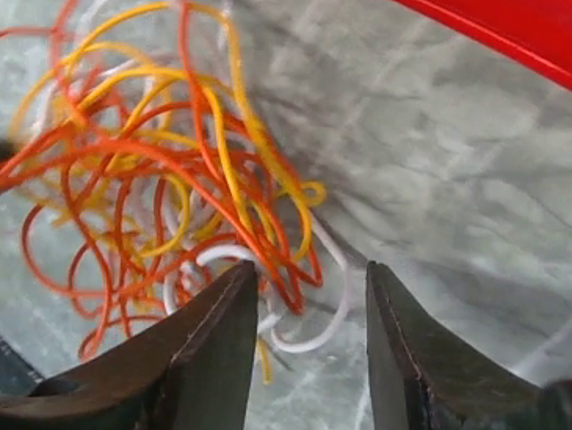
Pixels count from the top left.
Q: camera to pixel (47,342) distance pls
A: roughly 12.3 in
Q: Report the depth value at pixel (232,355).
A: roughly 4.7 in
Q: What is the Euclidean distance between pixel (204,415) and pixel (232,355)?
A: roughly 1.0 in
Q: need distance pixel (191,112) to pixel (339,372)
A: roughly 3.6 in
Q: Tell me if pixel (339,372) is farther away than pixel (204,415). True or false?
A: true
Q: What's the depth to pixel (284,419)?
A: roughly 8.6 in
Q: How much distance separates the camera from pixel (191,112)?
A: roughly 6.8 in
